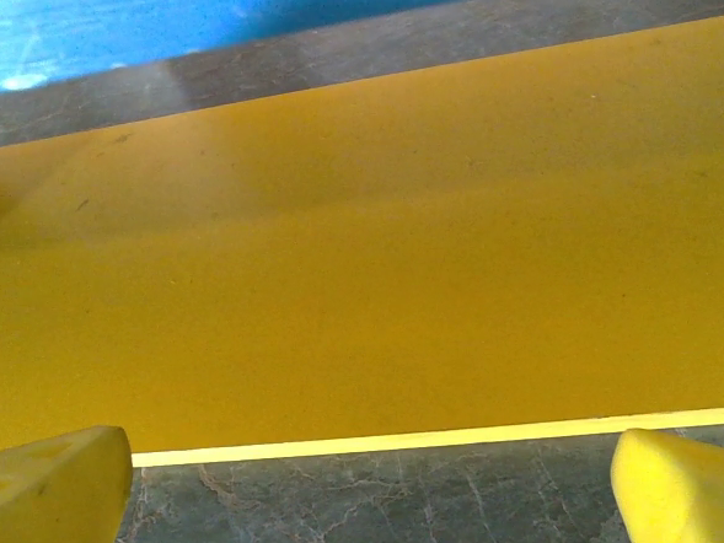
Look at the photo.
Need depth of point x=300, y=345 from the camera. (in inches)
6.6 in from the camera.
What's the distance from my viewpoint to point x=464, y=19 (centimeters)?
Roughly 31.3 cm from the viewpoint.
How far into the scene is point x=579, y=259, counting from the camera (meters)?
Roughly 0.165 m from the viewpoint.
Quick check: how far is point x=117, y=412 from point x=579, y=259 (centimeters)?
~16.8 cm
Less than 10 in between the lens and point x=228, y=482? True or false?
True.
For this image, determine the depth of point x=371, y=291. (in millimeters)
About 175 mm from the camera.
